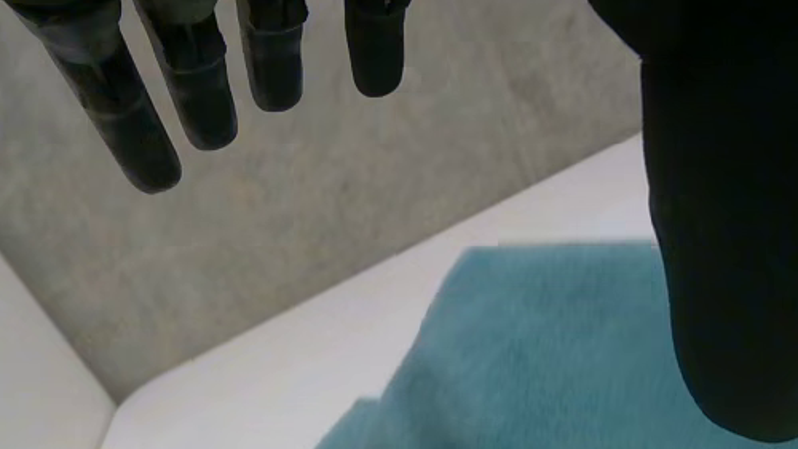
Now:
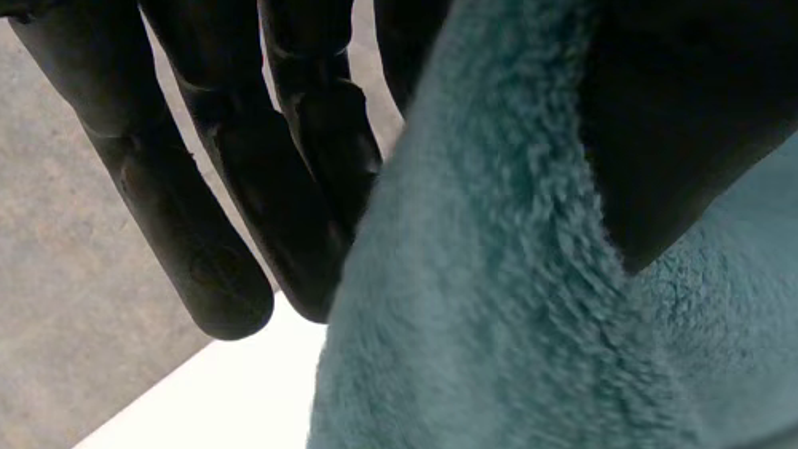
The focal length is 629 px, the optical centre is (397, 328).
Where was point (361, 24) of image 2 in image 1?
[539, 8]
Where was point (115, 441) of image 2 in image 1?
[249, 352]
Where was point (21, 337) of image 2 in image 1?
[186, 245]
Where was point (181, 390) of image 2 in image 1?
[312, 318]
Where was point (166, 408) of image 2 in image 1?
[298, 331]
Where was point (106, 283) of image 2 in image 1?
[265, 211]
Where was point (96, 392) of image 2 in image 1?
[237, 306]
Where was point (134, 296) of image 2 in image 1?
[286, 227]
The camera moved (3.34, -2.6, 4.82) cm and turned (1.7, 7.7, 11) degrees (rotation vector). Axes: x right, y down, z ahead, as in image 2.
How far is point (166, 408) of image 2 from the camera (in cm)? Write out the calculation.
Same point in image 1: (298, 331)
Lens distortion: small
With the camera's turn undone = (298, 331) rotated by (-1.7, -7.7, -11) degrees = (214, 378)
Parallax in x = 214 - 166 = 48 px
Pixels from centre = 214 - 397 = -183 px
Depth = (focal length * move right - pixels from centre * move ahead) / parallax = (629 * 3.34 - (-183) * 4.82) / 48 = (2100.86 - (-882.06)) / 48 = 2982.92 / 48 = 62.1 cm
